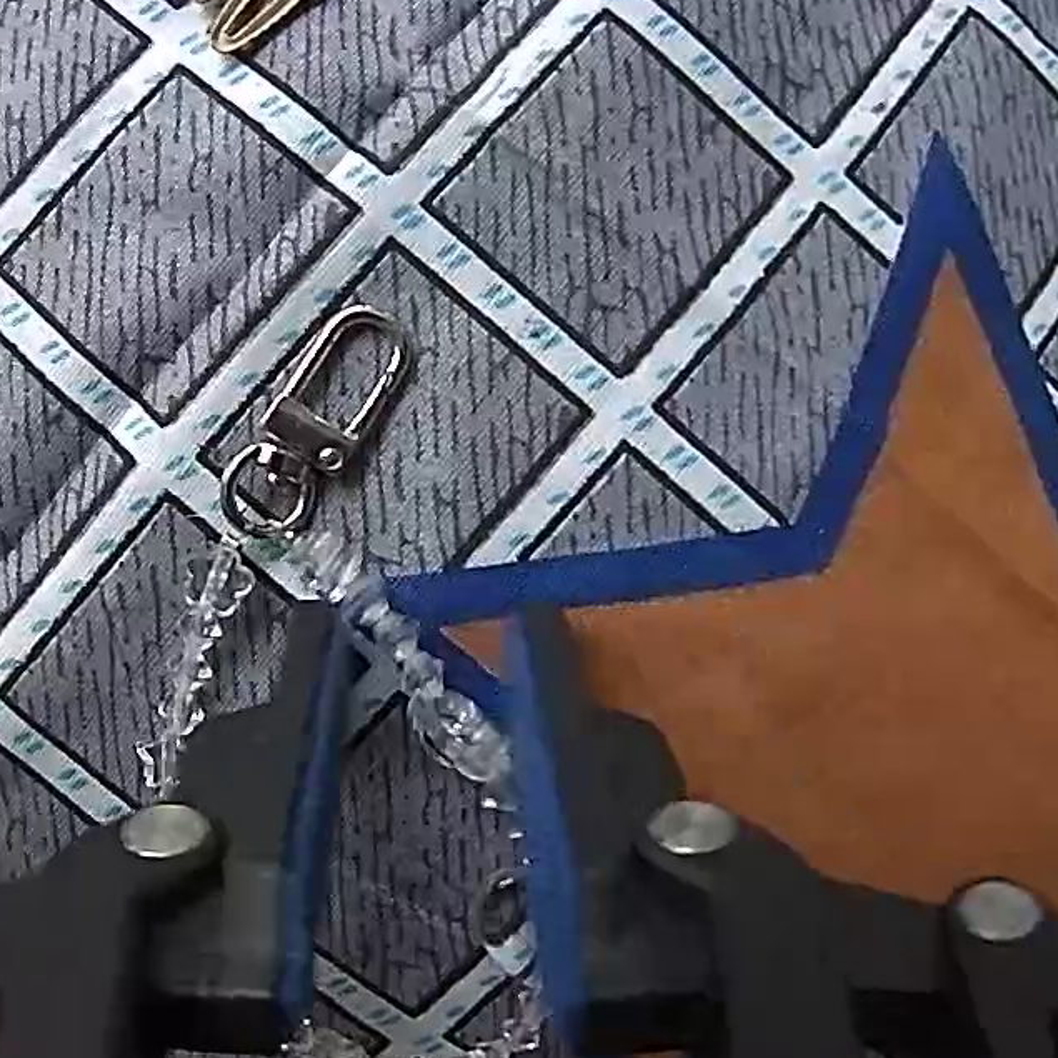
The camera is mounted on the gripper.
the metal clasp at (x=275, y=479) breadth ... 0.013 m
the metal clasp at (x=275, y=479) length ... 0.033 m
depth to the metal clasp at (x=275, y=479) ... 0.128 m
